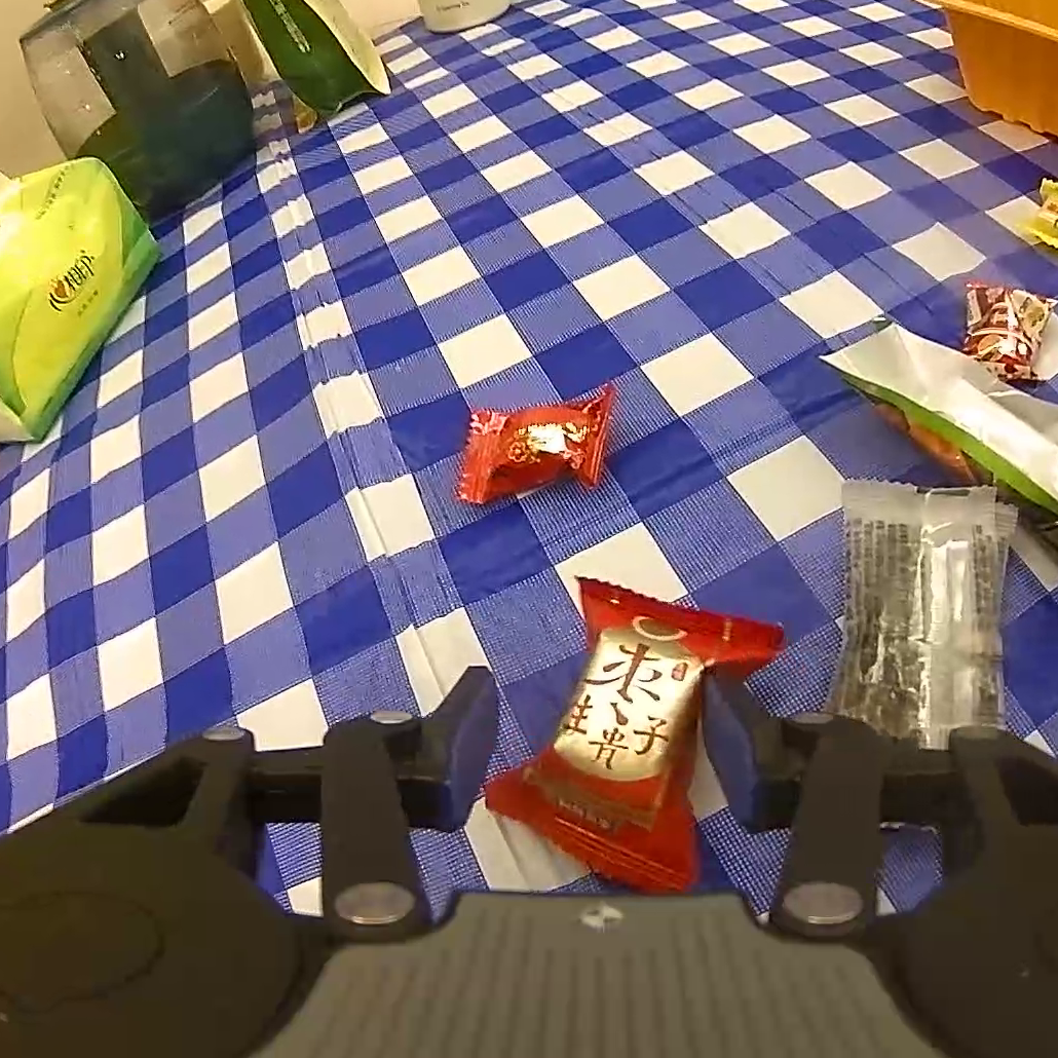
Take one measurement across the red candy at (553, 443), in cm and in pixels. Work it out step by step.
True span ≈ 4.6 cm
Edges: (462, 460), (607, 434)
Apparent span = sqrt((607 - 462)^2 + (460 - 434)^2) = 147 px
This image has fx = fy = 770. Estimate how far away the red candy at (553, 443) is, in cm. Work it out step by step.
Distance from the camera = focal length * true span / apparent span = 770 * 4.6 / 147 = 24.1 cm
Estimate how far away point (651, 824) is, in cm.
15.3
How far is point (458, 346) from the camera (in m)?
0.28
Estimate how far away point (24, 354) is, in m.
0.29
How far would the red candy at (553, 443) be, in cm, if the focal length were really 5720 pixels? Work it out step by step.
Distance from the camera = focal length * true span / apparent span = 5720 * 4.6 / 147 = 179.0 cm
